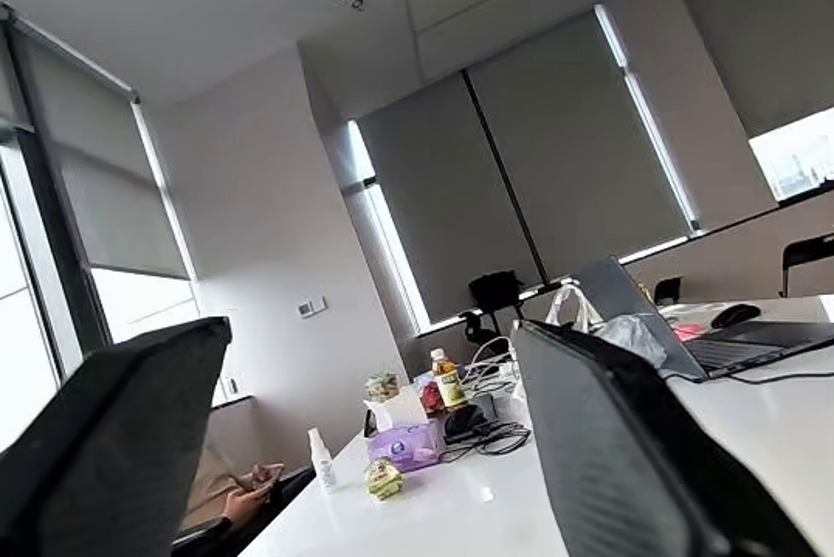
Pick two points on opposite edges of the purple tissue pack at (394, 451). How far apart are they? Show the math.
Actual size ≈ 12.0 cm
Opposite edges: (370, 456), (435, 443)
Size in pixels = √((435 − 370)² + (456 − 443)²) = 66 px
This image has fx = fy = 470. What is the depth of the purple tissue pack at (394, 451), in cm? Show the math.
Distance from the camera = focal length × actual size ÷ size in pixels = 470 × 12.0 ÷ 66 = 85.5 cm
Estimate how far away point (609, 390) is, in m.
0.064
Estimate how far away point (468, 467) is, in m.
0.736
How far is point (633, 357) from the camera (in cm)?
6.9
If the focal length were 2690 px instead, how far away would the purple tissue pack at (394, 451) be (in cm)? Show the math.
Distance from the camera = focal length × actual size ÷ size in pixels = 2690 × 12.0 ÷ 66 = 489.1 cm
